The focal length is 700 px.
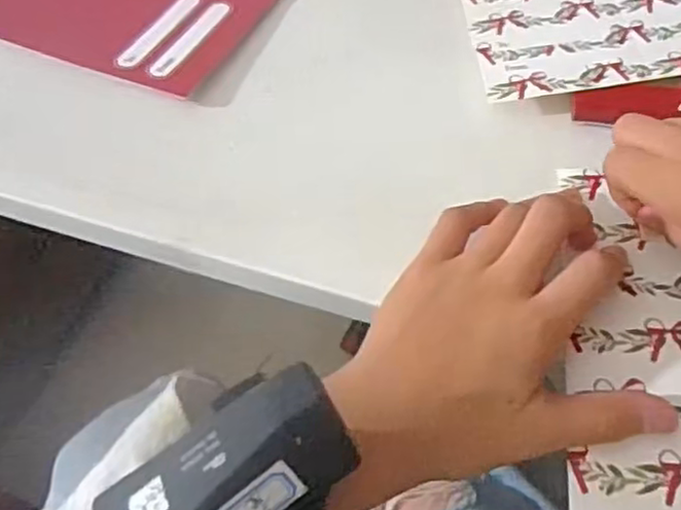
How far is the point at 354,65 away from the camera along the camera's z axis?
37.7 centimetres

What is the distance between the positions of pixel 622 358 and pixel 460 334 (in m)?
0.07

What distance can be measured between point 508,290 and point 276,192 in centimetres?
13.2

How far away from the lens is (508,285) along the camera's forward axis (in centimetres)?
26.2

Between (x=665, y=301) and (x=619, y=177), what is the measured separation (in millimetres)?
57

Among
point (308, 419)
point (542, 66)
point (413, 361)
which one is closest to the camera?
point (308, 419)

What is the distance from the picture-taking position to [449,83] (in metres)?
0.36

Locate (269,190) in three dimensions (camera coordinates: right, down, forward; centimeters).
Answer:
(-3.2, -3.2, 34.4)

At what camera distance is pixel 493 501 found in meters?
0.34

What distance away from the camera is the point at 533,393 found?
25.3cm

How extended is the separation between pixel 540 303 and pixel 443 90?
149mm

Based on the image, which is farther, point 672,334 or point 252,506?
point 672,334

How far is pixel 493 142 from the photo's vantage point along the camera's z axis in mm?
343

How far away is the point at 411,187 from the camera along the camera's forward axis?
34.0cm

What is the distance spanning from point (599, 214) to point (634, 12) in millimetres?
132

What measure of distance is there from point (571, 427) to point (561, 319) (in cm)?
3.8

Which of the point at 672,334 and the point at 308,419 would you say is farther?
the point at 672,334

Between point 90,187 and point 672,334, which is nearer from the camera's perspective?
point 672,334

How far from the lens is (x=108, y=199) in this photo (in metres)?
0.34

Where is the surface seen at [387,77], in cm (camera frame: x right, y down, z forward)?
(2.6, -9.6, 37.2)

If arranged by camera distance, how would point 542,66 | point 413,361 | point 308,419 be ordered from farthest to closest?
point 542,66, point 413,361, point 308,419

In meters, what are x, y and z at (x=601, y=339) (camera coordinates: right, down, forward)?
(0.107, 0.035, 0.279)

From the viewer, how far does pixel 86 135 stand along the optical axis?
361 millimetres
